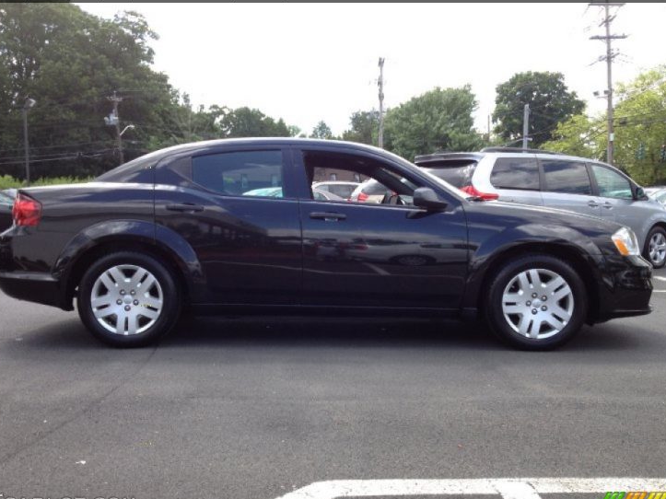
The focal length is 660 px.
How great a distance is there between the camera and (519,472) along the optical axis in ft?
9.79

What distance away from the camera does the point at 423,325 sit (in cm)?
622

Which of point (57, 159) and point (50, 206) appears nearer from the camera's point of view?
point (50, 206)

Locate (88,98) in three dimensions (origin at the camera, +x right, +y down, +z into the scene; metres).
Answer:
(-19.81, -12.29, 53.51)

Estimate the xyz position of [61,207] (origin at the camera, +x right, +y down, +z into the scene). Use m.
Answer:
(-2.11, -0.33, 5.11)

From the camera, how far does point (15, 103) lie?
53336 millimetres

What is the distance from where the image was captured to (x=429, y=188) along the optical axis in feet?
17.3

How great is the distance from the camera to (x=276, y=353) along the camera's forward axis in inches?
201

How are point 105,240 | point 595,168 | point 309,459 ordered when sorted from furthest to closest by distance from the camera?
1. point 595,168
2. point 105,240
3. point 309,459

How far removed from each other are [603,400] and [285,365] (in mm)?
2138

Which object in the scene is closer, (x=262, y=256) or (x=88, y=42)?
(x=262, y=256)

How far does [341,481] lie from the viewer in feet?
9.46

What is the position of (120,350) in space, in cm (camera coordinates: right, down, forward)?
(-166, 79, 512)

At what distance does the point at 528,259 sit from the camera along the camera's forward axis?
17.2 feet

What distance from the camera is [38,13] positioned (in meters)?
53.6

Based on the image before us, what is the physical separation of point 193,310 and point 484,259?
7.62ft

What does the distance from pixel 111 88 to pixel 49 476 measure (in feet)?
186

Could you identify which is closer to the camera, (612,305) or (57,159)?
(612,305)

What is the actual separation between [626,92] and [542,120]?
25.4 m

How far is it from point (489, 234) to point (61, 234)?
3333mm

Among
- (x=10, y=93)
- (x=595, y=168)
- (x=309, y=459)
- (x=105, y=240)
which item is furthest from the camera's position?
(x=10, y=93)

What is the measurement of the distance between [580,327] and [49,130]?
55.5 m

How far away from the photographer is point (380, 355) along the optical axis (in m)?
5.07
